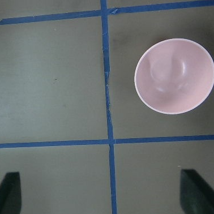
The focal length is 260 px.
- remaining stroke from the fingertips to the bowl at (173, 76): 29 centimeters
- sideways move to the bowl at (173, 76): right by 15 centimeters
